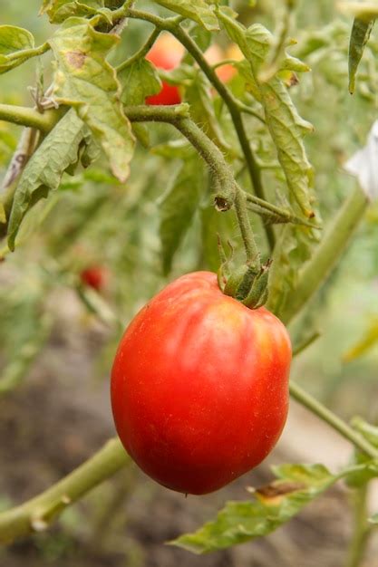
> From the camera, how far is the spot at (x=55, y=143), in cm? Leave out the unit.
44.6
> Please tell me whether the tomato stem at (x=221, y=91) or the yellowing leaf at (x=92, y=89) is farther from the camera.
tomato stem
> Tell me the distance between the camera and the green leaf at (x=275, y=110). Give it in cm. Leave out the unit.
44.7
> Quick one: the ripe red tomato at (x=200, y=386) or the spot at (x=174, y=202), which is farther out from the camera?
spot at (x=174, y=202)
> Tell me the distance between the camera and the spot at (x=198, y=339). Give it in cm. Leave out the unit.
43.6
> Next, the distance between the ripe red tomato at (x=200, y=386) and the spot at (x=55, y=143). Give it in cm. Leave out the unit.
10.4
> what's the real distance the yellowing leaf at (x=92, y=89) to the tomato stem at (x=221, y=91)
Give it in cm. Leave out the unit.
10.5
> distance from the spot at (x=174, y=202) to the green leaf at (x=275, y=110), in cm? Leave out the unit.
14.5
